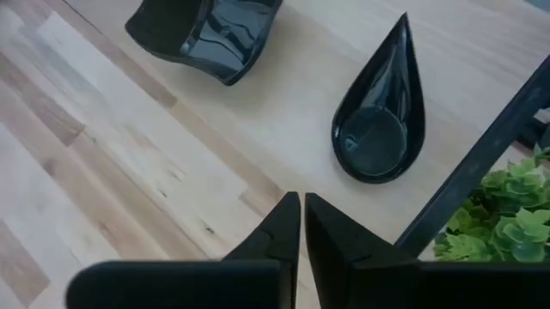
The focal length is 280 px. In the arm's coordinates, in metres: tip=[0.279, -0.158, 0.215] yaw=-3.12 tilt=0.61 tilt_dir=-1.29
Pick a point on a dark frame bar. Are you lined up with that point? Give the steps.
Dark frame bar: at (520, 103)
Going straight down, the gripper lands at: (318, 214)
Gap right in the picture ~ 0.124 m
Gap up in the picture ~ 0.060 m
Picture right, in the arm's axes = (cos(yaw), sin(yaw)) = (cos(-3.12), sin(-3.12)) = (-1.000, -0.022)
Picture up, in the arm's axes = (-sin(yaw), cos(yaw)) = (0.022, -1.000)
Move = gap right * picture right + gap up * picture up = 0.124 * (-1.000, -0.022) + 0.060 * (0.022, -1.000) = (-0.123, -0.063) m
Target = tip + move = (0.279, -0.158) + (-0.123, -0.063) = (0.156, -0.221) m
Distance to move = sqrt((-0.123)**2 + (-0.063)**2) = 0.138 m
Lined up (within 0.02 m)? 0.138 >= 0.02, so no
